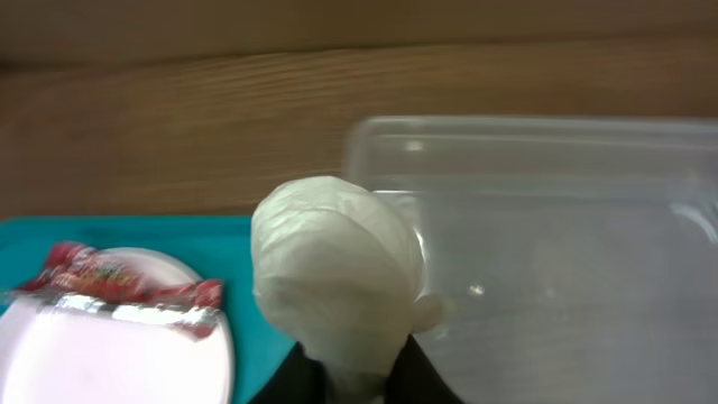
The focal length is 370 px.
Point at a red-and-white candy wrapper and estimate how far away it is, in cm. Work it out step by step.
Location: (85, 282)
Edges: (41, 271), (219, 307)
Size in pixels = sqrt((219 - 41)^2 + (307 - 271)^2) = 182 px
Actual size ≈ 13.1 cm
Depth = focal length * actual size / size in pixels = 370 * 13.1 / 182 = 26.6 cm
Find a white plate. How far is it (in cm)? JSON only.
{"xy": [79, 359], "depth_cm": 27.4}
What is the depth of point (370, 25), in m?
0.343
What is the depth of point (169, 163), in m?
0.332
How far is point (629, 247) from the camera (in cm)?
29.2
